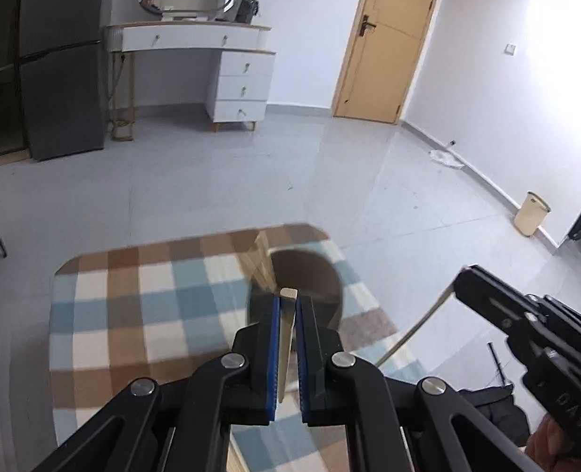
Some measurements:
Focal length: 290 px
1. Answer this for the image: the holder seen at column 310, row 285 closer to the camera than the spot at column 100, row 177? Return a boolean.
True
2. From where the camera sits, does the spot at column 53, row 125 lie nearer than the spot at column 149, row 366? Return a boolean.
False
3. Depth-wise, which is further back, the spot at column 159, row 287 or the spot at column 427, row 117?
spot at column 427, row 117
